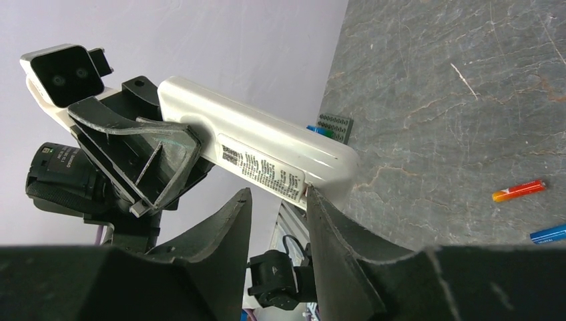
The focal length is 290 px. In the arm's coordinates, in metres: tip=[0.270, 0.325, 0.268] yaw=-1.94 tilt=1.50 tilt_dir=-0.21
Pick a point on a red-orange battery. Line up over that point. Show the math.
Red-orange battery: at (535, 186)
Where the gripper would land: (298, 197)
Error right in the picture ≈ 0.003 m
Error up in the picture ≈ 0.047 m
Picture right, in the arm's axes = (cos(yaw), sin(yaw)) = (cos(-1.94), sin(-1.94)) = (-0.361, -0.933)
Picture up, in the arm's axes = (-sin(yaw), cos(yaw)) = (0.933, -0.361)
Move = error right · picture right + error up · picture up = 0.003 · (-0.361, -0.933) + 0.047 · (0.933, -0.361) = (0.043, -0.020) m
New position = tip + move = (0.270, 0.325) + (0.043, -0.020) = (0.313, 0.305) m
Distance to move = √(0.043² + (-0.020)²) = 0.047 m
Lined up before the move (within 0.02 m)? 0.047 ≥ 0.02, so no
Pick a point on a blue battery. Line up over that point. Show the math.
Blue battery: at (548, 235)
Where the gripper would land: (298, 197)
Error right in the picture ≈ -0.004 m
Error up in the picture ≈ 0.006 m, ignoring height (the point only appears below the landing spot because of the viewpoint)
Picture right, in the arm's axes = (cos(yaw), sin(yaw)) = (cos(-1.94), sin(-1.94)) = (-0.361, -0.933)
Picture up, in the arm's axes = (-sin(yaw), cos(yaw)) = (0.933, -0.361)
Move = error right · picture right + error up · picture up = -0.004 · (-0.361, -0.933) + 0.006 · (0.933, -0.361) = (0.007, 0.002) m
New position = tip + move = (0.270, 0.325) + (0.007, 0.002) = (0.277, 0.327) m
Distance to move = √(0.007² + 0.002²) = 0.007 m
Lined up before the move (within 0.02 m)? 0.007 < 0.02, so yes
